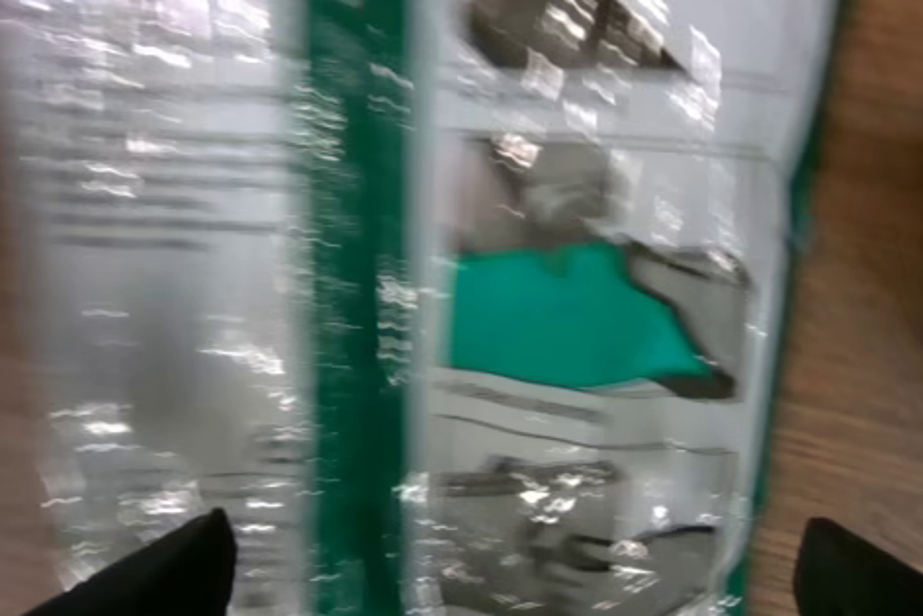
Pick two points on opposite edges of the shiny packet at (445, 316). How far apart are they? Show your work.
Physical span ≈ 14.7 cm
Edges: (28, 316), (781, 316)
Span in pixels = 781 - 28 = 753 px
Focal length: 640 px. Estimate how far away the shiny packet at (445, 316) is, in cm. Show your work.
Depth = focal length · physical span / span in pixels = 640 · 14.7 / 753 = 12.5 cm
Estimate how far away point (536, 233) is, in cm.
11.3
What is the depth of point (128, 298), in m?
0.12
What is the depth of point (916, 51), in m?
0.10
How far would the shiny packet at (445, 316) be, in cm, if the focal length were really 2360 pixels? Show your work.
Depth = focal length · physical span / span in pixels = 2360 · 14.7 / 753 = 46.1 cm
